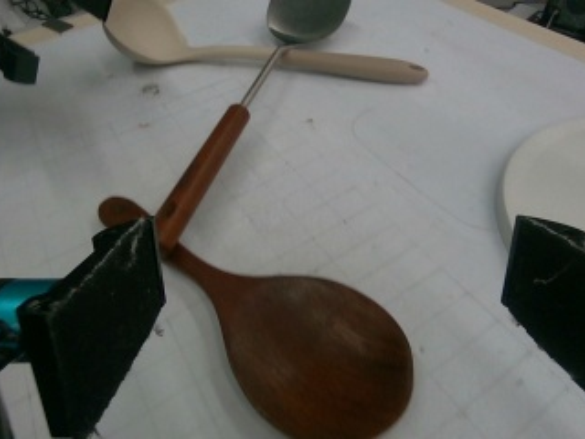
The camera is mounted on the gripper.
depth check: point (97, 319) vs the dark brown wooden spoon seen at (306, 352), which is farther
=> The dark brown wooden spoon seen at (306, 352).
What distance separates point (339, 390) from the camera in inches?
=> 6.9in.
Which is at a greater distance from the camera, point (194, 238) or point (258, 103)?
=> Point (258, 103).
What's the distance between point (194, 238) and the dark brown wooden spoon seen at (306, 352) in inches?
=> 4.1in.
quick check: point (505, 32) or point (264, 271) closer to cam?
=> Point (264, 271).
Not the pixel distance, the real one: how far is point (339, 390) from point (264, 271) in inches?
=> 3.2in.
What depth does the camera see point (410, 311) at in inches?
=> 8.2in.
